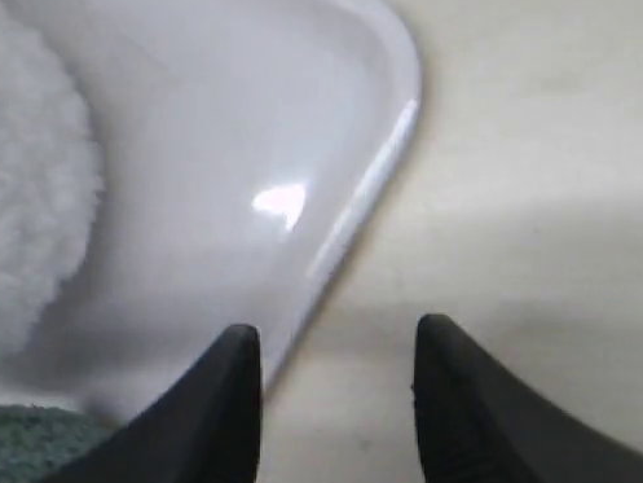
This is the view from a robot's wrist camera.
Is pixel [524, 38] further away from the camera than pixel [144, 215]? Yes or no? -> no
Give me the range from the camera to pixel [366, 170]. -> 6.9 inches
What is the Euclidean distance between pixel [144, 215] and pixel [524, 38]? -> 4.8 inches
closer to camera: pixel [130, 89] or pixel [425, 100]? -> pixel [425, 100]
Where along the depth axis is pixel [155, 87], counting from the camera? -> 7.9 inches
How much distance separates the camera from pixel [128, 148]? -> 8.0 inches
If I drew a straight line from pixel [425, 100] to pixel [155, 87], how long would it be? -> 3.4 inches
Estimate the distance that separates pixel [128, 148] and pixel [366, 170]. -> 3.2 inches
